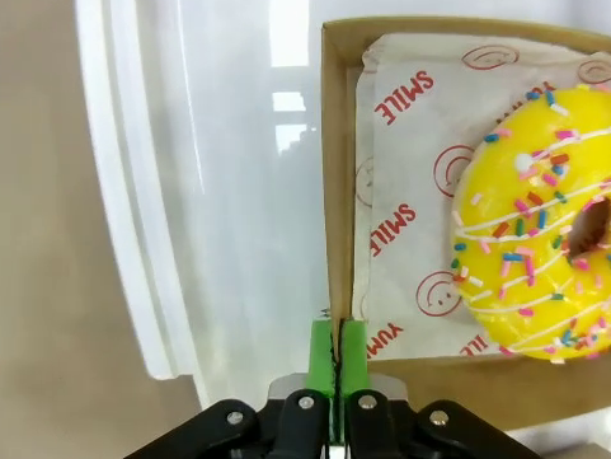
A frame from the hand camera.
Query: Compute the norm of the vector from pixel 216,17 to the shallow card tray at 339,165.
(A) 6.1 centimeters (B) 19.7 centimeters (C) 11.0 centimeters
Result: (A) 6.1 centimeters
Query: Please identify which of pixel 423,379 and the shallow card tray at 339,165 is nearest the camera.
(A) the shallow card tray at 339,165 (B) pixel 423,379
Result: (A) the shallow card tray at 339,165
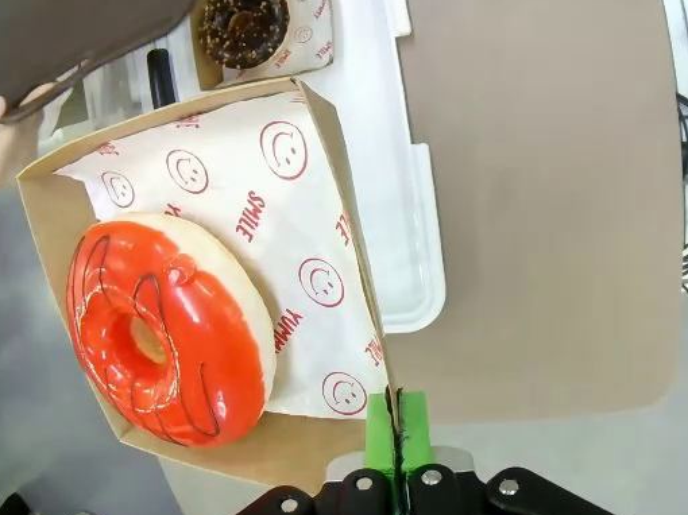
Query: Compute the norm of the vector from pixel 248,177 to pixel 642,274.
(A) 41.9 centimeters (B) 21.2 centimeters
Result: (A) 41.9 centimeters
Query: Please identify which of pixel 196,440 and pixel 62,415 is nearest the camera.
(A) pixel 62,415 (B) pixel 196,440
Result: (B) pixel 196,440
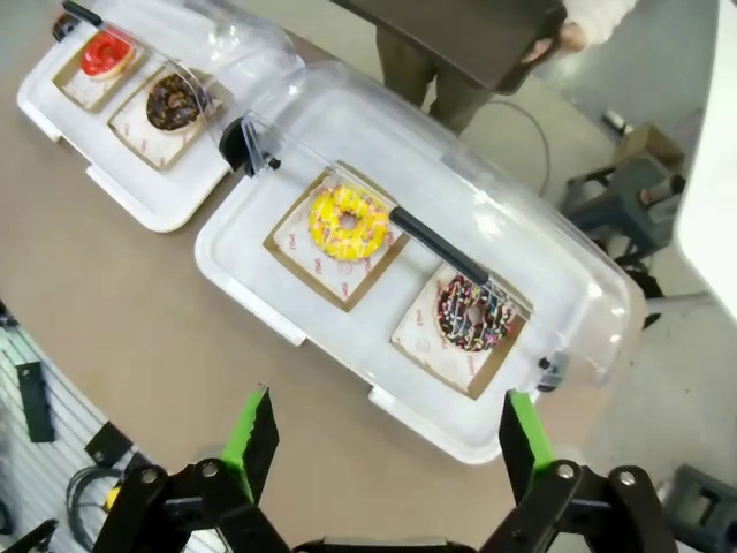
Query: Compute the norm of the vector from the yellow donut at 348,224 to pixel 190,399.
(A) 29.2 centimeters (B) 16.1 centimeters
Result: (A) 29.2 centimeters
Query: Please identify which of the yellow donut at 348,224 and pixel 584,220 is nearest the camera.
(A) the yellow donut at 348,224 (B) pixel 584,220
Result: (A) the yellow donut at 348,224
